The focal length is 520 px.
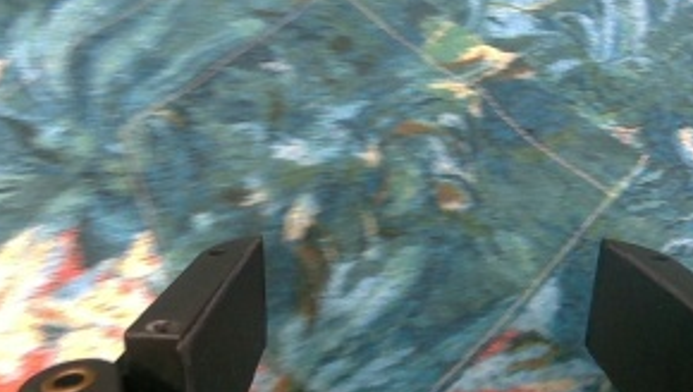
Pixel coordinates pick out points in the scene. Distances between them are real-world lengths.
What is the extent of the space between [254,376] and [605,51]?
12.4cm

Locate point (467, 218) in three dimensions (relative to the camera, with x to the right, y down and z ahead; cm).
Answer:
(2.8, 0.5, 12.0)

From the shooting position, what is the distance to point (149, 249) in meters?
0.122

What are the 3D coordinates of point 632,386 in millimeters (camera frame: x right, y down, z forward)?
(44, 29, 75)

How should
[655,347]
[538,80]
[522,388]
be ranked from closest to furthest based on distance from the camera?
[655,347] < [522,388] < [538,80]

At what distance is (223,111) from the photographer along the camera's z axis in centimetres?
13.9

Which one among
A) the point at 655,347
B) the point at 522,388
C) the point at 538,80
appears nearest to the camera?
the point at 655,347

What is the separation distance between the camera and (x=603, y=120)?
131 mm

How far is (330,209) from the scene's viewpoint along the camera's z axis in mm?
124

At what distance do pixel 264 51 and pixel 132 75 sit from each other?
0.036 m

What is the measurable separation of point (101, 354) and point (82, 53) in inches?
3.39

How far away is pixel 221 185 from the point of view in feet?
0.424

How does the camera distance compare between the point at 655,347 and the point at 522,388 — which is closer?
the point at 655,347

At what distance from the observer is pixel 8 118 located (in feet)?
0.467

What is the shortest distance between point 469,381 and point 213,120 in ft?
0.294

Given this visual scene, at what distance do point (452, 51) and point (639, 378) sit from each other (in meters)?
0.098

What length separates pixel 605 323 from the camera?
0.272 ft

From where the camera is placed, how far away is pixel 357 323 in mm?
111

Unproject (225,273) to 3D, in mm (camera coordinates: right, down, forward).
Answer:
(-18, 12, 79)

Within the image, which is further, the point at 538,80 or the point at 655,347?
the point at 538,80

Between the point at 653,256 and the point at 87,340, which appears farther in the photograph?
the point at 87,340

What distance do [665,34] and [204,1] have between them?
0.431 feet

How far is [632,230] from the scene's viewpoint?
0.379 ft
